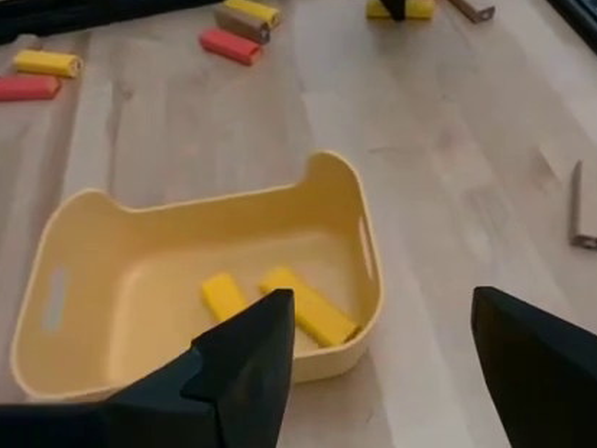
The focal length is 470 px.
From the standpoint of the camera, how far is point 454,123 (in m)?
0.41

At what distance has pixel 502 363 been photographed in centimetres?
8.6

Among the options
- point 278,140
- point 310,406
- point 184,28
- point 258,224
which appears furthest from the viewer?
point 184,28

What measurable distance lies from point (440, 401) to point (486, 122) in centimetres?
25.5

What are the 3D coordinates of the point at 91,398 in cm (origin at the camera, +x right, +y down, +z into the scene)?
(-10.3, 8.7, 24.3)

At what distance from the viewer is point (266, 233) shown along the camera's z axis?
36.3cm

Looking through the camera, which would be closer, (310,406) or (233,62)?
(310,406)

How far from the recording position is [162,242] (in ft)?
1.20

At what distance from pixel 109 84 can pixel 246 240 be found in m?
0.28

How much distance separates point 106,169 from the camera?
44.7 cm

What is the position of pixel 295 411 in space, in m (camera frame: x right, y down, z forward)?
(-0.001, 0.117, 0.292)

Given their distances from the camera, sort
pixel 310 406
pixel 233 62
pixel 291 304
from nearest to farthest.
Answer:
pixel 291 304
pixel 310 406
pixel 233 62

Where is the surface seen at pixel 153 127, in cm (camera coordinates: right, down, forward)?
(-14.0, -9.4, 47.3)

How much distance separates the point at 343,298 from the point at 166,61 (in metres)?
0.36

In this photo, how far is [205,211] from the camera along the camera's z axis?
347mm

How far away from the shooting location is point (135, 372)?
1.049 feet

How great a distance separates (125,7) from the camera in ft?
1.95

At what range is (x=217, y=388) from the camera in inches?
2.42

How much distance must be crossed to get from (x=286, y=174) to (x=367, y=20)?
24.4 cm

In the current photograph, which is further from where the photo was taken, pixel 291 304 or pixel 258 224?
pixel 258 224

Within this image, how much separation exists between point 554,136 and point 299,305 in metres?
0.27

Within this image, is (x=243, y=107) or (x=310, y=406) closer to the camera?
(x=310, y=406)

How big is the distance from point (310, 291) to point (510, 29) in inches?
14.94
